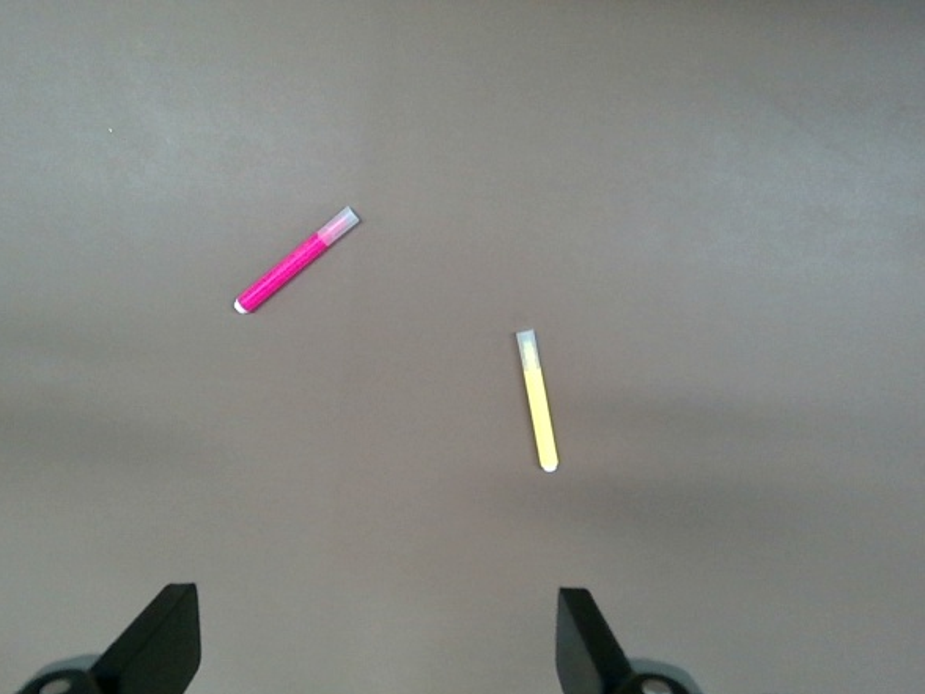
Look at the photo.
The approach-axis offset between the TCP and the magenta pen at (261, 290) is 38.2 cm.
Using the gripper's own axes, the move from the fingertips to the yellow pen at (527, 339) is 10.6 cm right, 5.2 cm up and 38.8 cm forward.
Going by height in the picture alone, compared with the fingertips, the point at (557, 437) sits higher.
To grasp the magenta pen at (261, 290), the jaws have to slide left.
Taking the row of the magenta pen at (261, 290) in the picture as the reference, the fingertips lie below it.
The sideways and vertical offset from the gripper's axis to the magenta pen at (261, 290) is 12.8 cm left and 9.5 cm up.
